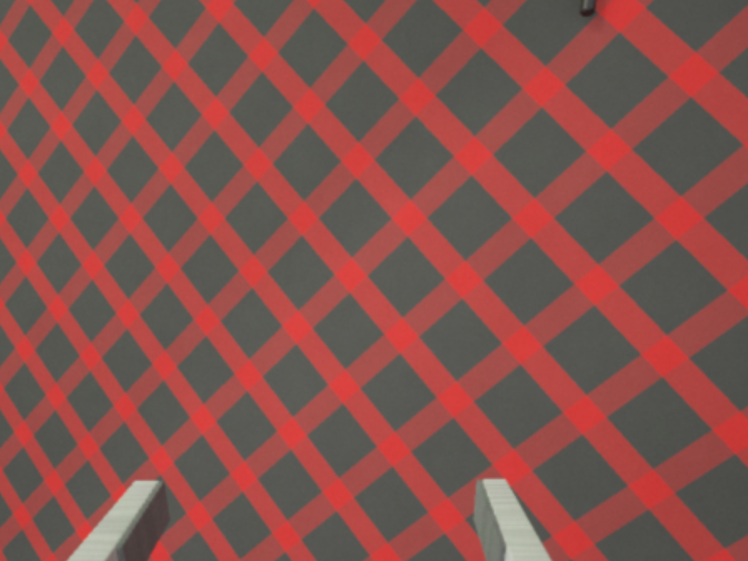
> Give the fingertip-relative position of the spot at (650, 94), gripper frame.
Right: 10.5 cm / up: 9.1 cm / forward: 9.5 cm.
> How far forward until the jaws are level with the spot at (221, 388)?
11.9 cm.
> How much more must the gripper move forward for its fingers to be level with the spot at (114, 485)?
12.4 cm.
> Is the pointing axis of your fingers within 3 cm of the spot at (221, 388)? Answer yes or no.
No.
> Should the TCP slide left or right to align with the spot at (114, 485)?
Left.
